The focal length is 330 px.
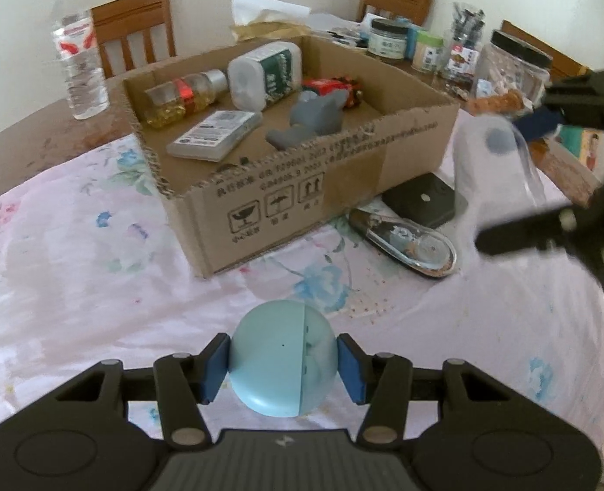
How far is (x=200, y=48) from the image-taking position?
3.575 feet

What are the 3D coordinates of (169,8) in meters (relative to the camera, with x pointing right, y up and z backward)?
(-0.454, 0.859, -0.862)

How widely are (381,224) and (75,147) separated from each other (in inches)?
14.56

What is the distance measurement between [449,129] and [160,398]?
28.9cm

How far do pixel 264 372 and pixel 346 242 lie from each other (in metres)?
0.130

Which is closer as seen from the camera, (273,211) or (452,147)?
(273,211)

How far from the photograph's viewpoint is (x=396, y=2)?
106.8 cm

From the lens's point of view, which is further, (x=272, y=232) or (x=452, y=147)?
(x=452, y=147)

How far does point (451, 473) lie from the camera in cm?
4.4

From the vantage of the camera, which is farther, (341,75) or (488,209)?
(341,75)

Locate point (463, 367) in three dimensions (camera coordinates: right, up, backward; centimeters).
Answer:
(5.2, -3.8, -8.9)

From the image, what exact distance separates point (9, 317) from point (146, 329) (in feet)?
0.430

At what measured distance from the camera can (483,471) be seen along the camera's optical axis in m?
0.042

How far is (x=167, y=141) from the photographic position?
0.957 feet

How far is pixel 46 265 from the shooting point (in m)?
0.208

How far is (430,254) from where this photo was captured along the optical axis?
224 mm

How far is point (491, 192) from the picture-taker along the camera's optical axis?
127mm
